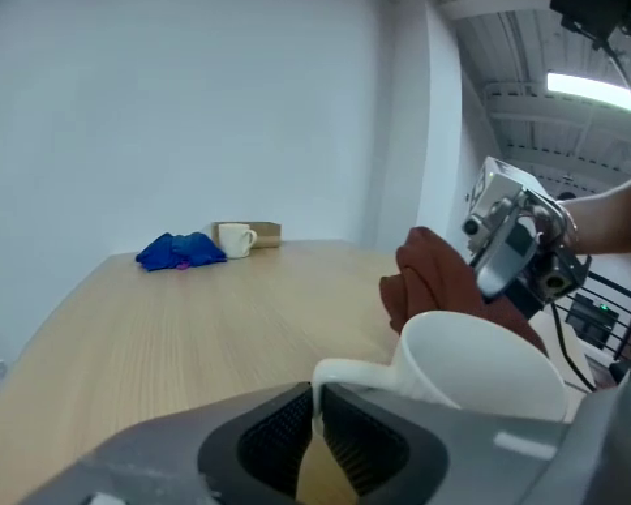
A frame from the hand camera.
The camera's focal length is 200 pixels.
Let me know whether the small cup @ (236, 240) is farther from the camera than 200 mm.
Yes
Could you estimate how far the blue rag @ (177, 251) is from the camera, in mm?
415 mm
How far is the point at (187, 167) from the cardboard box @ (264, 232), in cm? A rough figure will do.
34 cm
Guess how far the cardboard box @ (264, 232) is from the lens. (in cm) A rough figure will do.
65 cm
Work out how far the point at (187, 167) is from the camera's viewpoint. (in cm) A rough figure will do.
57 cm
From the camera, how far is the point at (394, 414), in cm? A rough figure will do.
6 cm
